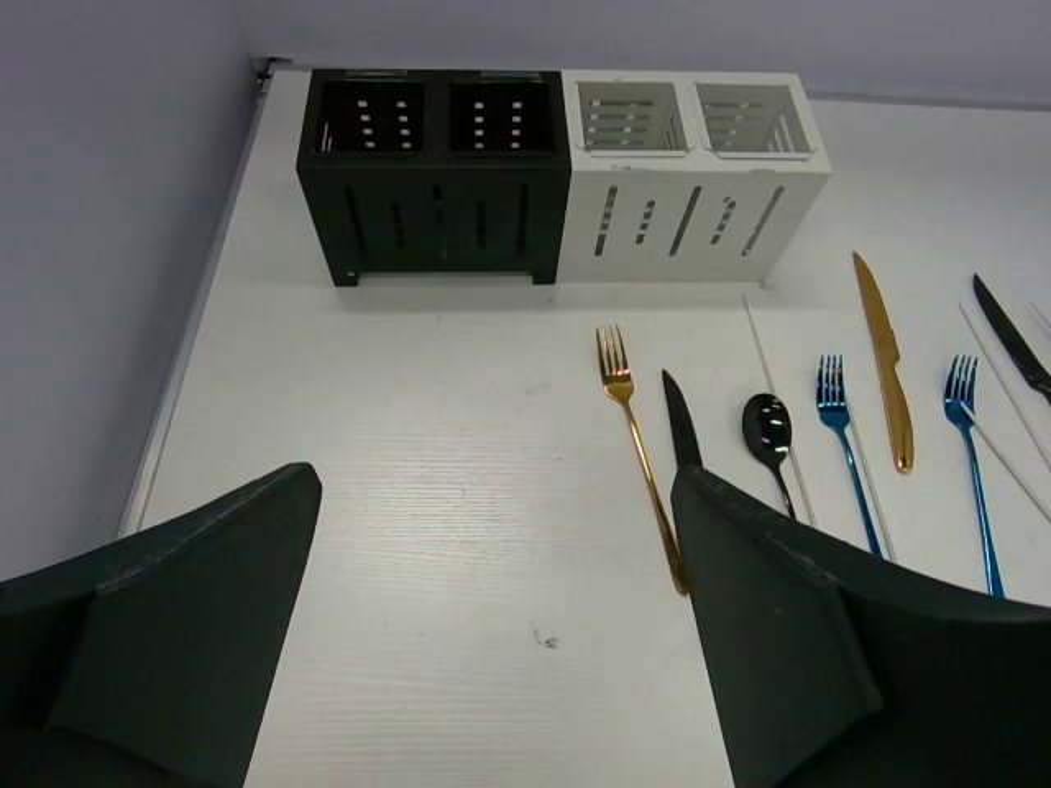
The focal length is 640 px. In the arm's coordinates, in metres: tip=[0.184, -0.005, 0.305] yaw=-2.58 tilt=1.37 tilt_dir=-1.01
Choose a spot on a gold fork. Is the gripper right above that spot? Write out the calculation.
Gold fork: at (637, 447)
Where the gripper would land: (491, 648)
Error right in the image ≈ 0.106 m
Error up in the image ≈ 0.145 m
Image right, in the arm's axes = (cos(yaw), sin(yaw)) = (cos(-2.58), sin(-2.58)) = (-0.846, -0.533)
Image up, in the arm's axes = (-sin(yaw), cos(yaw)) = (0.533, -0.846)
Move = error right × image right + error up × image up = 0.106 × (-0.846, -0.533) + 0.145 × (0.533, -0.846) = (-0.012, -0.179) m
Goal = tip + move = (0.184, -0.005) + (-0.012, -0.179) = (0.172, -0.184) m
Distance to move = √((-0.012)² + (-0.179)²) = 0.179 m
Lined up (within 0.02 m)? 0.179 ≥ 0.02, so no
